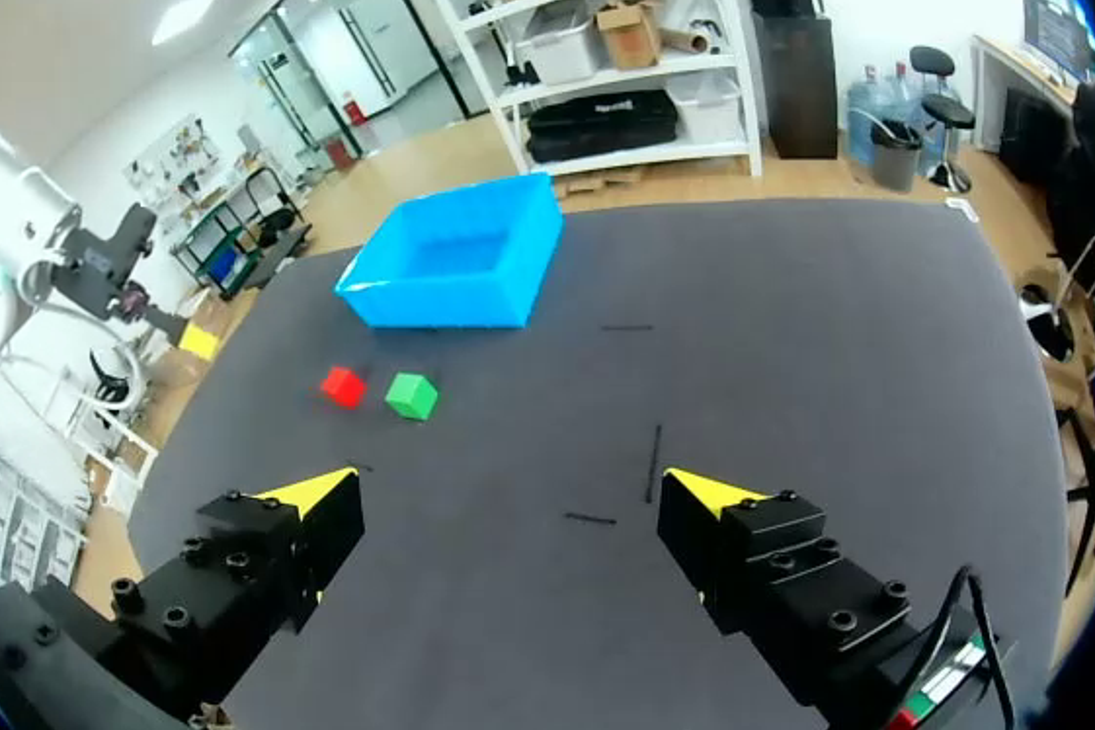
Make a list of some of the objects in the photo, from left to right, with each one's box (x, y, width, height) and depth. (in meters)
red cube: [320, 367, 47, 41], 0.398 m
blue plastic bin: [334, 174, 228, 154], 0.502 m
green cube: [386, 373, 51, 49], 0.349 m
white metal shelf: [498, 49, 238, 60], 1.257 m
black case: [527, 90, 150, 72], 1.726 m
white metal shelf: [533, 139, 217, 37], 1.589 m
white storage bin: [666, 72, 78, 70], 1.397 m

